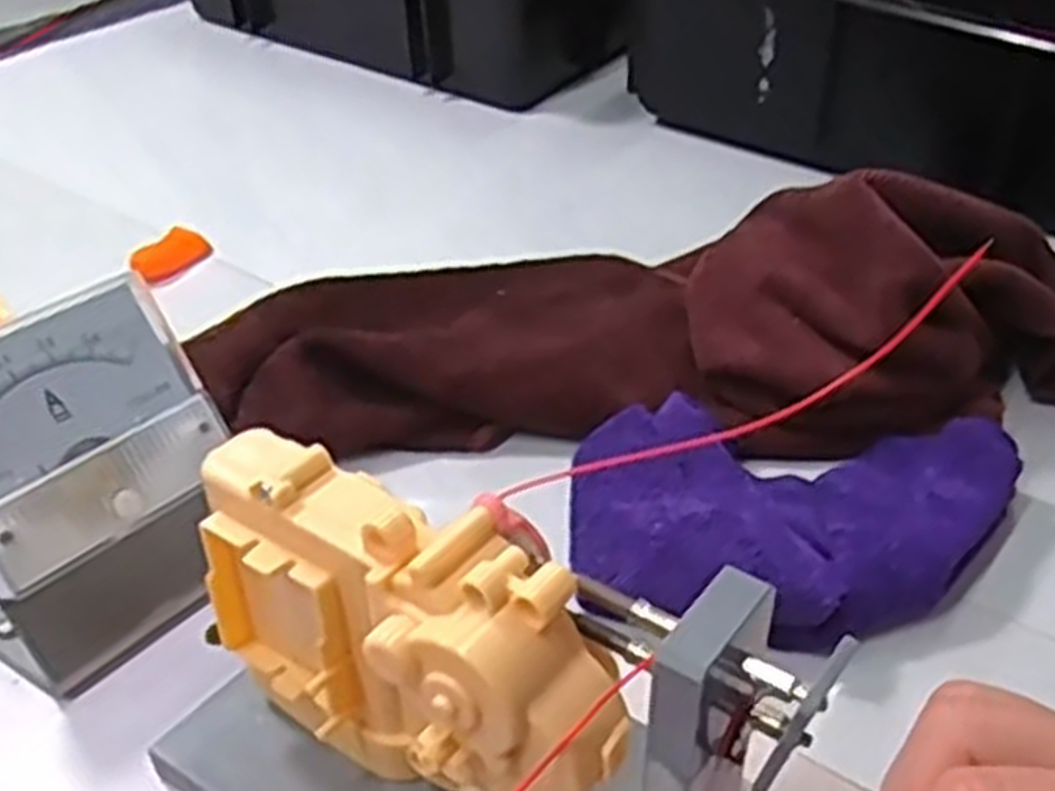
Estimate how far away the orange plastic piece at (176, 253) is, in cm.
55.4
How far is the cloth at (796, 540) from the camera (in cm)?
42.4
